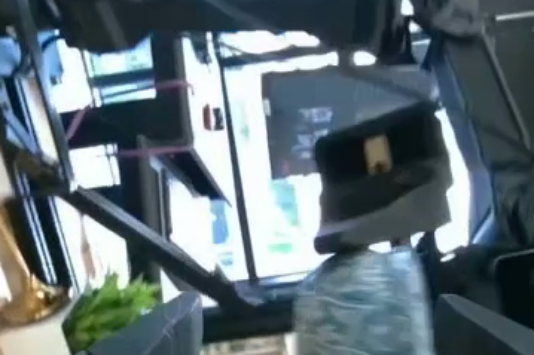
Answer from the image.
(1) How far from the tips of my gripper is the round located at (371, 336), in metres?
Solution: Approximately 0.040 meters.
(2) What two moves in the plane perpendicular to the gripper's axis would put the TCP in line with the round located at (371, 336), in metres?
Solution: Right by 0.019 meters; down by 0.023 meters.
